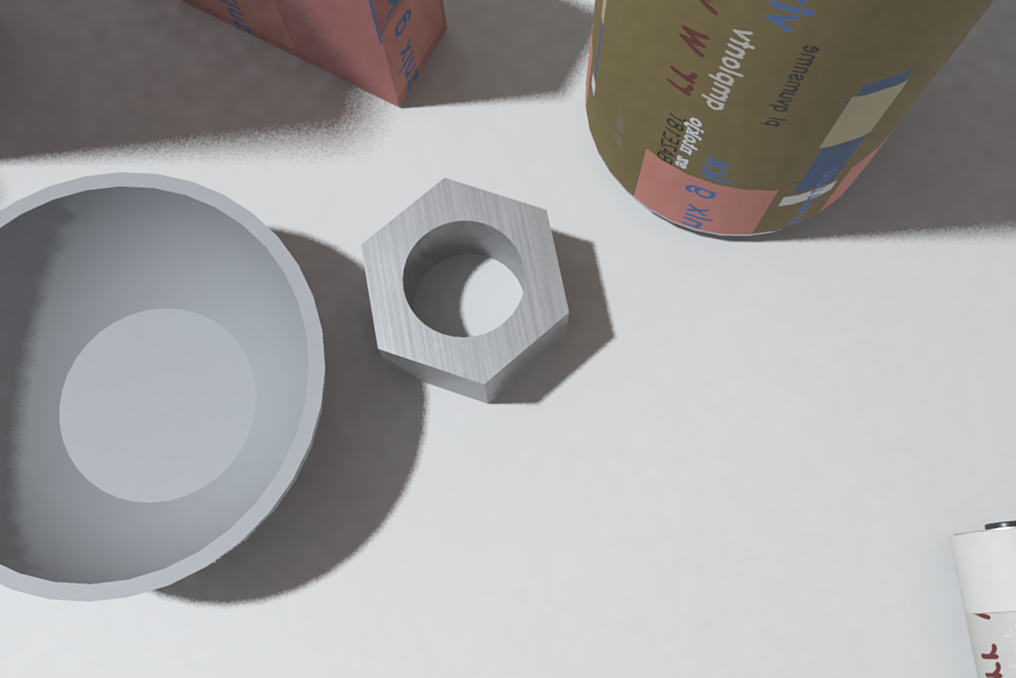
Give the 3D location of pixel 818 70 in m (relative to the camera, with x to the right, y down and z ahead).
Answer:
(0.047, -0.041, 0.152)

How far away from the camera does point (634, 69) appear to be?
18.0 cm

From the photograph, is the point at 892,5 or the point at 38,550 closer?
the point at 892,5

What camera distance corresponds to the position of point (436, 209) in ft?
0.676

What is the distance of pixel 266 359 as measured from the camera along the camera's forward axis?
0.699 ft

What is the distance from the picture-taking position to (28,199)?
0.197m

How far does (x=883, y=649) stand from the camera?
20.2cm

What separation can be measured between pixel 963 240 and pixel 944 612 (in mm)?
81

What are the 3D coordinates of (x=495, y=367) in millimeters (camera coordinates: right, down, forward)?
(-2, 6, 198)

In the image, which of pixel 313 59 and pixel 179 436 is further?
pixel 313 59

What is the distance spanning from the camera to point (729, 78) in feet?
0.527

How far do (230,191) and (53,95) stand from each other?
5.0 cm

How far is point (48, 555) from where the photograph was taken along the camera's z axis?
191 millimetres

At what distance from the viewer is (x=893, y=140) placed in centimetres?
23.0

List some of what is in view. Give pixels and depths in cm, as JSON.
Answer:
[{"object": "nut", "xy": [440, 239], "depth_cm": 21.2}]

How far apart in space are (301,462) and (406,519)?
3.5cm

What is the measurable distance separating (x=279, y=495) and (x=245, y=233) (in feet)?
0.172

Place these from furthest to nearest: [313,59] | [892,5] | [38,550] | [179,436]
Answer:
[313,59]
[179,436]
[38,550]
[892,5]
